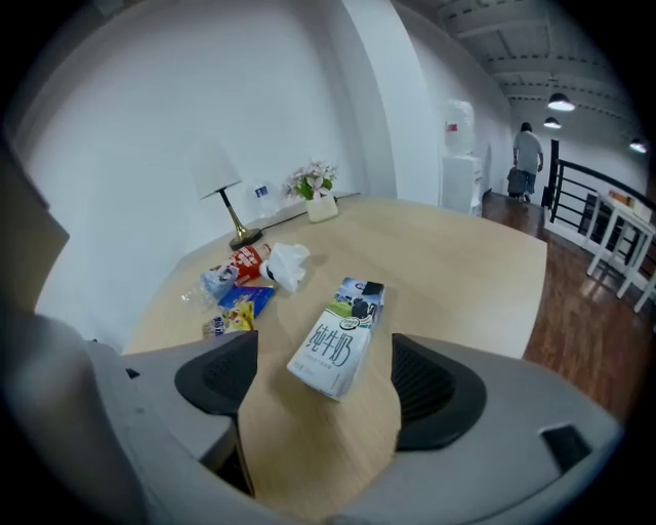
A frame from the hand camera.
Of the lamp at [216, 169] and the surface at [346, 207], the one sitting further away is the surface at [346, 207].
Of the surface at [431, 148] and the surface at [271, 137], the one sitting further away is the surface at [431, 148].
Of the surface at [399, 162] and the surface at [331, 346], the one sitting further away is the surface at [399, 162].
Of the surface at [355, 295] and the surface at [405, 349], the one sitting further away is the surface at [355, 295].
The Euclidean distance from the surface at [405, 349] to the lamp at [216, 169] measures 57.3 cm.
